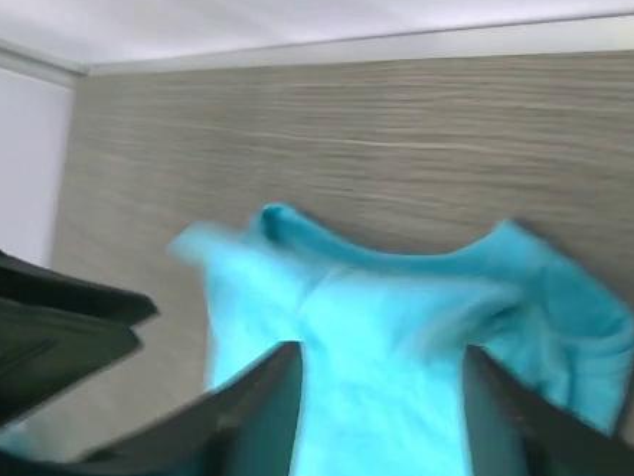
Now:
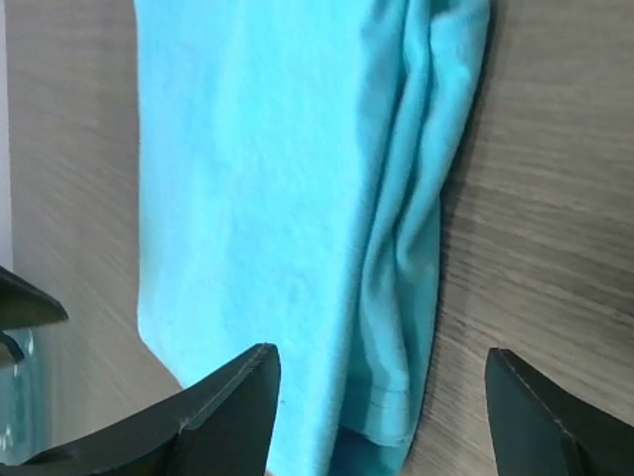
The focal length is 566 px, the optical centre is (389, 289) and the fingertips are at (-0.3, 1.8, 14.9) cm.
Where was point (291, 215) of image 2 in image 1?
out of view
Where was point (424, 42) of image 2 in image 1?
[565, 370]
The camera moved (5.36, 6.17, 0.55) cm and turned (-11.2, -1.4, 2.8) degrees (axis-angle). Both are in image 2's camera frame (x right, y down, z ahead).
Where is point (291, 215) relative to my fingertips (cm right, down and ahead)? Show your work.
In image 1: out of view, so can't triangulate
Depth: about 22.0 cm
Right of the camera = (x - centre x) * depth / focal length = (291 - 389) * 22.0 / 566 = -3.8 cm
Down from the camera = (y - centre y) * depth / focal length = (215 - 289) * 22.0 / 566 = -2.9 cm
Offset = (right, down, depth) - fingertips = (-3.8, -2.9, 22.0) - (-0.3, 1.8, 14.9) = (-3.5, -4.7, 7.1) cm
Would closing now pinch that exact spot? no
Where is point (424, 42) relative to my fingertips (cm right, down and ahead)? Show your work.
In image 1: (565, 370)
Lens distortion: small
Corrected for the turn = (565, 370) rotated by (11.2, 1.4, -2.8) degrees = (580, 250)
Disparity in y = 250 - 42 = 208 px
Pixels from centre = 250 - 289 = -39 px
Depth = (focal length * move down - pixels from centre * move ahead) / disparity = (566 * 6.17 - (-39) * 0.55) / 208 = (3492.22 - (-21.45)) / 208 = 3513.67 / 208 = 16.9 cm
Right of the camera = (x - centre x) * depth / focal length = (424 - 389) * 16.9 / 566 = 1.0 cm
Down from the camera = (y - centre y) * depth / focal length = (42 - 289) * 16.9 / 566 = -7.4 cm
Offset = (right, down, depth) - fingertips = (1.0, -7.4, 16.9) - (-0.3, 1.8, 14.9) = (1.3, -9.2, 2.0) cm
Would closing now pinch that exact spot? no
